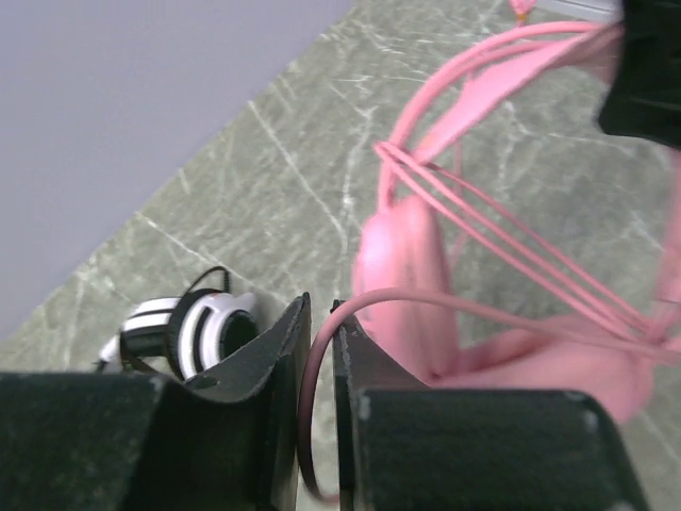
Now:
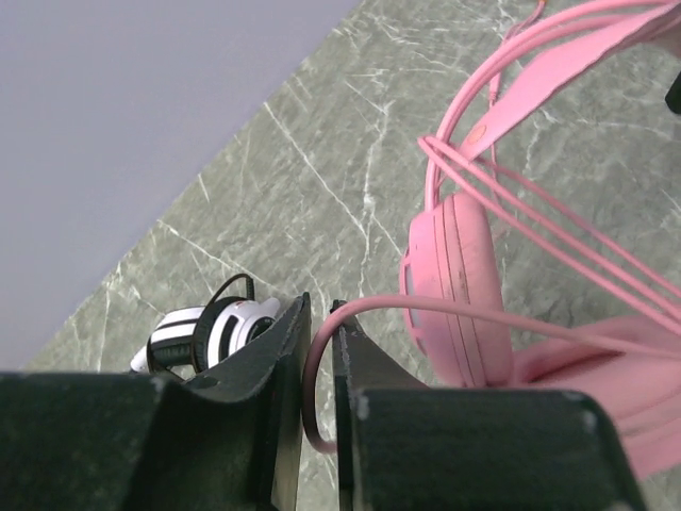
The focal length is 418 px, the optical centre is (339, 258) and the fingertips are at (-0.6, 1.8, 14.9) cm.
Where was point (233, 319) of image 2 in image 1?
[207, 310]
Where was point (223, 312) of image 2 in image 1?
[198, 303]
